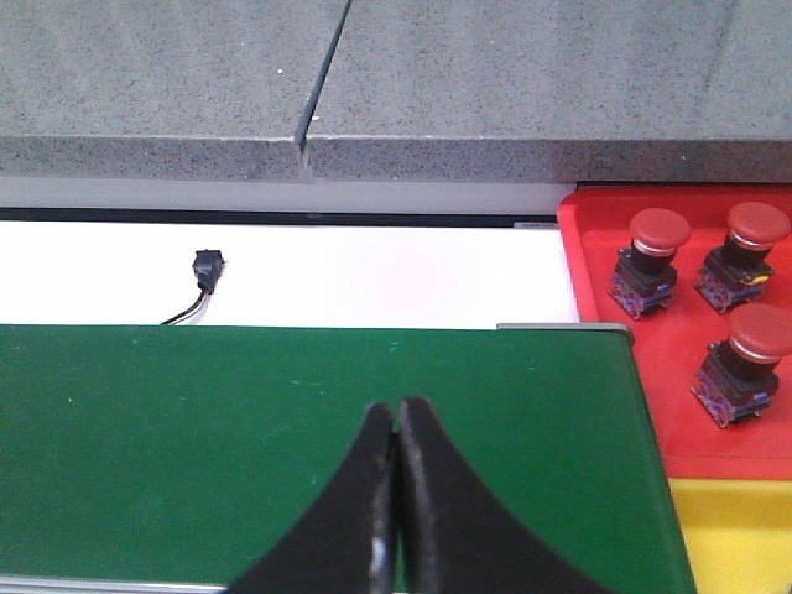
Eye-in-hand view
Q: Suppose the connector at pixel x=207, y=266 and the red button at pixel x=757, y=222 swapped positions. From the camera's view, which side of the red button at pixel x=757, y=222 would the connector sit on, right or left?
A: right
Q: Which has fewer pixel columns between it and the image's right edge: the red cap at pixel x=760, y=327 or the connector?
A: the red cap
